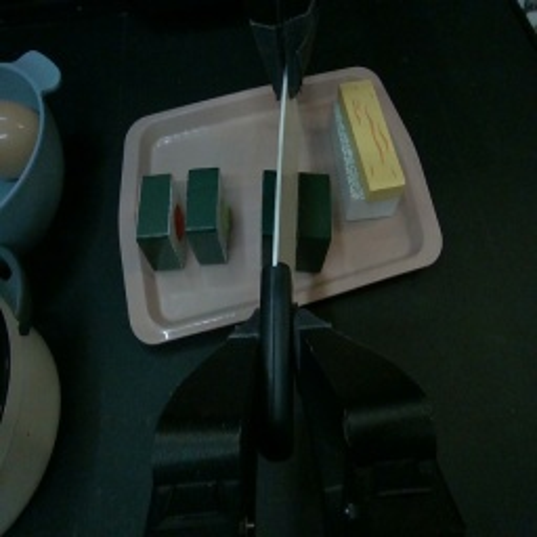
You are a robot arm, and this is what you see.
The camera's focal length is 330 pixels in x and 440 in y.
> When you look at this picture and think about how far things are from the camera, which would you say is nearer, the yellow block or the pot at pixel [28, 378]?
pot
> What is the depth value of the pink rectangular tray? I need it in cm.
32.1
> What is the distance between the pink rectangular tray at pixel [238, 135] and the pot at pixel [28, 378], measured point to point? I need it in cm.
22.5
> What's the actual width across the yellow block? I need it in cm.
3.2
